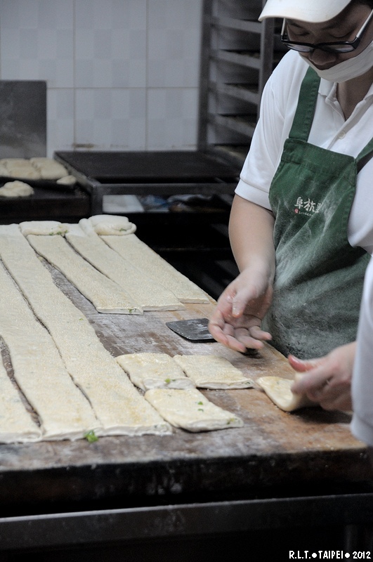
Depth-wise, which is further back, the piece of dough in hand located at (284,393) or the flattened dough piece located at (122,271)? the flattened dough piece
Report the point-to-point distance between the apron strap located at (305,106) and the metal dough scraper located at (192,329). 0.6 metres
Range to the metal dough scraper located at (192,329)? 2.4 metres
